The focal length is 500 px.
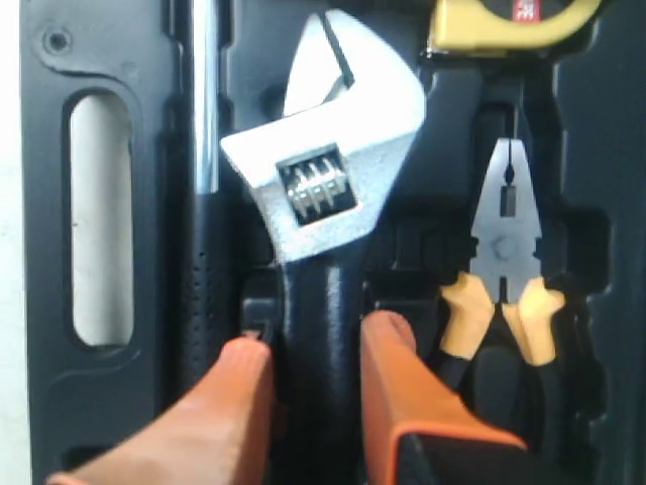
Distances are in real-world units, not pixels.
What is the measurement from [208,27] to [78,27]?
43mm

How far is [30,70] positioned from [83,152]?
0.120 ft

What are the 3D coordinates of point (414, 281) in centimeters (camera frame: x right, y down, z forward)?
(3.5, 2.2, 18.6)

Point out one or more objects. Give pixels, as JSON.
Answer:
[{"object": "adjustable wrench", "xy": [324, 152]}]

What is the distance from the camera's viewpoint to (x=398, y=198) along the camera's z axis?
7.06 inches

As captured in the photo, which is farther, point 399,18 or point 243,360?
point 399,18

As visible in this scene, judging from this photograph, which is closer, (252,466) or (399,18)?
(252,466)

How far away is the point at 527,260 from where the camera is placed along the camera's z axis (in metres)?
0.18

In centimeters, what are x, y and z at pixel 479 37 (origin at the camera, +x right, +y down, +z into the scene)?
(5.3, -6.2, 16.7)

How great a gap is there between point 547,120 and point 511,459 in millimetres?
140

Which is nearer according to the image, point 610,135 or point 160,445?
point 160,445

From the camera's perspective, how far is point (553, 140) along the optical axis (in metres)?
0.17

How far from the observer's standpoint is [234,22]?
0.17 meters

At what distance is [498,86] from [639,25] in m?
0.05

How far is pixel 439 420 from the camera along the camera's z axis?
0.248ft

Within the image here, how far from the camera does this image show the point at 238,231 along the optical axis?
0.18m

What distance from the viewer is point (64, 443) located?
6.82 inches

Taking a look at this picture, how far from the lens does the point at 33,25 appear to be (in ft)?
0.55
